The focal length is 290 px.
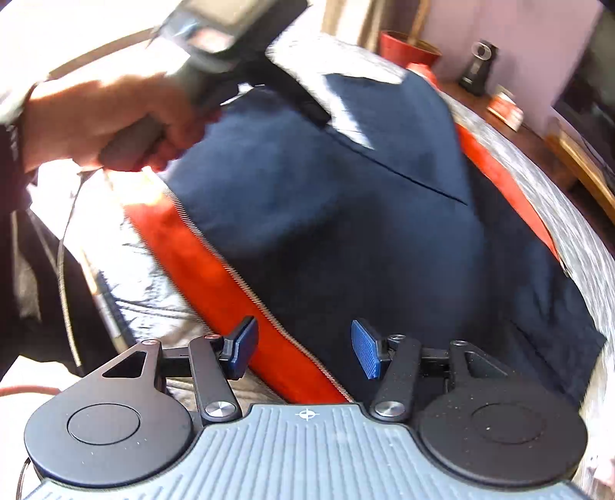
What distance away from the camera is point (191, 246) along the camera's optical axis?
21.6cm

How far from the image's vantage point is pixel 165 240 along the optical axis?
216 millimetres

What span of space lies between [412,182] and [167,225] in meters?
0.238

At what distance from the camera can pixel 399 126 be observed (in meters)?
0.363

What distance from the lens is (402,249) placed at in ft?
0.752

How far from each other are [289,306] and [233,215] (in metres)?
0.091

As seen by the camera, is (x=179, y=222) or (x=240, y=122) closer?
(x=179, y=222)

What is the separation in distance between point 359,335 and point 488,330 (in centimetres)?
16.7

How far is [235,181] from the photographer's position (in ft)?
0.827

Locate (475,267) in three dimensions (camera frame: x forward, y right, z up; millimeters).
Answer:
(226, 151, -8)

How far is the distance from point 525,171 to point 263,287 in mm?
493

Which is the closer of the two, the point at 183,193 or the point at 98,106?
the point at 98,106

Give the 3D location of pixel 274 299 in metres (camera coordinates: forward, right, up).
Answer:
(0.202, -0.023, -0.029)

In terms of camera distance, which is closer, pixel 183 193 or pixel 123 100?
pixel 123 100

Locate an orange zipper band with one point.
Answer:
(215, 276)

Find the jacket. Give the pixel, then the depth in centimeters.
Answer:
[346,215], 24.2 centimeters

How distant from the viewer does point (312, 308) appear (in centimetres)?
20.2

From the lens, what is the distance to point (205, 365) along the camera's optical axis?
75 mm

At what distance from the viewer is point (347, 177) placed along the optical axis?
0.264m
